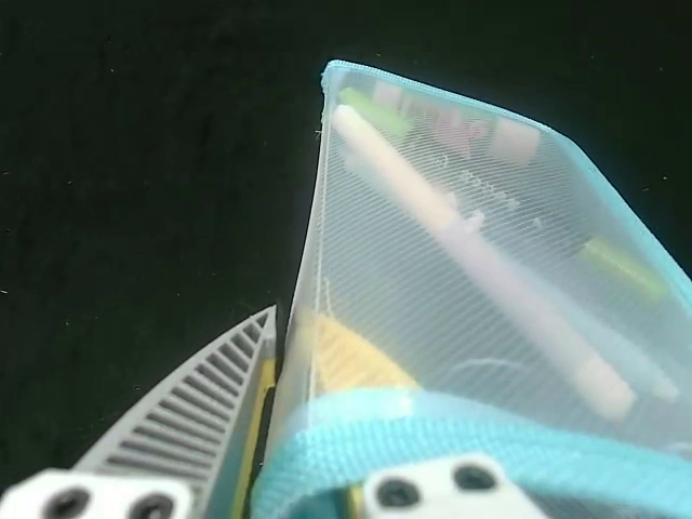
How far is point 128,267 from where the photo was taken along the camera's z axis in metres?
0.230

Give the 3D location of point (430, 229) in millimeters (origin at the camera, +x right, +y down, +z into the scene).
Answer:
(44, -10, 221)

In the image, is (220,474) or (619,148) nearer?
(220,474)

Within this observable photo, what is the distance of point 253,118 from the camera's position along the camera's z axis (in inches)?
9.41

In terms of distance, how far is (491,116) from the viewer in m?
0.247

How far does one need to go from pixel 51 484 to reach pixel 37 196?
0.635 ft

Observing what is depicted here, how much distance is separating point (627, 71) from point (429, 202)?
0.453 ft

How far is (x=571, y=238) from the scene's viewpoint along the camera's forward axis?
228 millimetres

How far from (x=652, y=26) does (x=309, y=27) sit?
18.5cm

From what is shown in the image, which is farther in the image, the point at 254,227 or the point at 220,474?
the point at 254,227

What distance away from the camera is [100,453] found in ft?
0.269

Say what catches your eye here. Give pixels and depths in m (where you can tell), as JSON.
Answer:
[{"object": "pouch", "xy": [433, 358]}, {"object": "white pen", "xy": [476, 249], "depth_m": 0.219}, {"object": "green pen", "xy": [616, 265]}]

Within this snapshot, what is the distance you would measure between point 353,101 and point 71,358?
17.8 cm

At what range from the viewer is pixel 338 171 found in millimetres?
228

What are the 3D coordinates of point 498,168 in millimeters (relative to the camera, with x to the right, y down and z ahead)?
(81, -42, 242)

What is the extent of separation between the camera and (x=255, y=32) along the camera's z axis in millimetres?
241

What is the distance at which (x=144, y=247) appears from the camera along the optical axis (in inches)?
9.10
